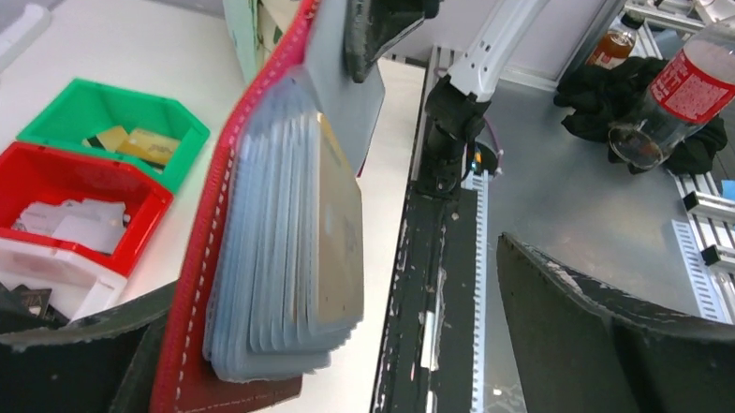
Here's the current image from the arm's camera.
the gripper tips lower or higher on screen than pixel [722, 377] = higher
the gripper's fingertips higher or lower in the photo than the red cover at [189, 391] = higher
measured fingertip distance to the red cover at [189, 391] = 8.2 centimetres
